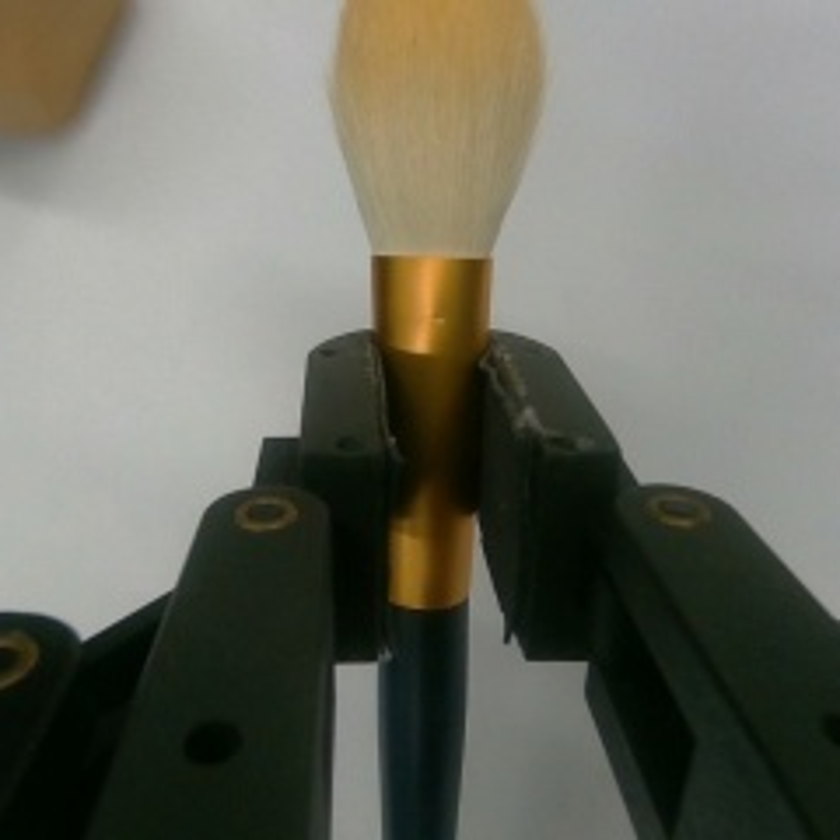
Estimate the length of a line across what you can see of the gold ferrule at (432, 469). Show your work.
True size ≈ 4.5 cm
Endpoints: (432, 257), (432, 607)
Apparent size = 607 - 257 = 350 px
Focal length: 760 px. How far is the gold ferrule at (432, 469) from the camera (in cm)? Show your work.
Depth = focal length · true size / apparent size = 760 · 4.5 / 350 = 9.8 cm
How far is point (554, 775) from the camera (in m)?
0.15
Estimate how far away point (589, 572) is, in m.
0.08
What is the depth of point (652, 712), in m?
0.07
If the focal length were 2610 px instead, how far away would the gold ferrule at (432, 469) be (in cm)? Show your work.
Depth = focal length · true size / apparent size = 2610 · 4.5 / 350 = 33.6 cm
